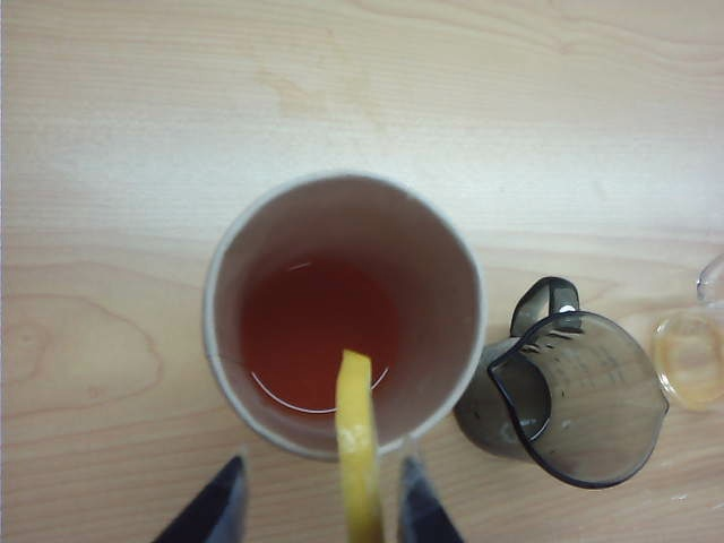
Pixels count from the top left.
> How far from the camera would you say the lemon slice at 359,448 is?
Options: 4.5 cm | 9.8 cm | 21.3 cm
9.8 cm
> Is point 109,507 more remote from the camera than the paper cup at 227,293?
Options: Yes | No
Yes
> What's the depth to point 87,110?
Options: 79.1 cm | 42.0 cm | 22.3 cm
22.3 cm
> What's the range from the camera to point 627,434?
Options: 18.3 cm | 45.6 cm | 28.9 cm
18.3 cm
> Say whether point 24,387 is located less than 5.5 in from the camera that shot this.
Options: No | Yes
No
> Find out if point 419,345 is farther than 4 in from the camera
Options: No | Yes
Yes
